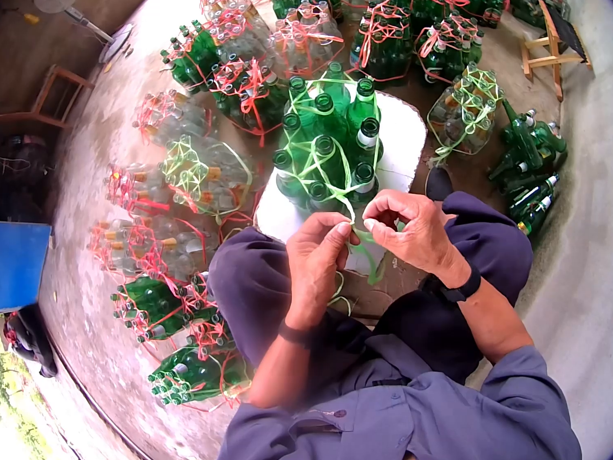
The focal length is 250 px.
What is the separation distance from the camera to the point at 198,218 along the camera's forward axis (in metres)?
0.916

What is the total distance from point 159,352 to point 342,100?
1.209m

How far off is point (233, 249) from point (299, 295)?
12.3 centimetres

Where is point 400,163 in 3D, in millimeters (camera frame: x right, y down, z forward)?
(229, -161, 569)

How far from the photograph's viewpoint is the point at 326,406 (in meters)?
0.298

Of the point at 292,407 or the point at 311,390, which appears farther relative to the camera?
the point at 311,390

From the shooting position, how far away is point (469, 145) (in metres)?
0.616

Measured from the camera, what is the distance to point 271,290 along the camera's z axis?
35.3cm

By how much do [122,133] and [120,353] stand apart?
1.241 m

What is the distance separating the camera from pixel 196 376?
70.7 cm

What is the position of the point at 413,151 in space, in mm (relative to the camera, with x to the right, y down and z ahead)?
(265, -192, 561)

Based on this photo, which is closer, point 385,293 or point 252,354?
point 252,354

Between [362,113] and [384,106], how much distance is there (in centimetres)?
19.5

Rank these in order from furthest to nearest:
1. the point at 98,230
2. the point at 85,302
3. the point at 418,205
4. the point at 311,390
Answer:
1. the point at 85,302
2. the point at 98,230
3. the point at 311,390
4. the point at 418,205

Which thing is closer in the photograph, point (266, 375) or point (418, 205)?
point (418, 205)

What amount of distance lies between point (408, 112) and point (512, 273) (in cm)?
46.5

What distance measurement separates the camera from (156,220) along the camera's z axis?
2.490 feet

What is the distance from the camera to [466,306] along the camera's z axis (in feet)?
0.931

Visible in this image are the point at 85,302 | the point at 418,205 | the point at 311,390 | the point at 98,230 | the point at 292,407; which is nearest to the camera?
the point at 418,205

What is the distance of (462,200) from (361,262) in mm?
471

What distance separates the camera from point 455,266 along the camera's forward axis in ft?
0.882

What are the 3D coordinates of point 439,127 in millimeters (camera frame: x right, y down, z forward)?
(409, -312, 651)

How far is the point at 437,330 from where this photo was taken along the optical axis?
15.02 inches
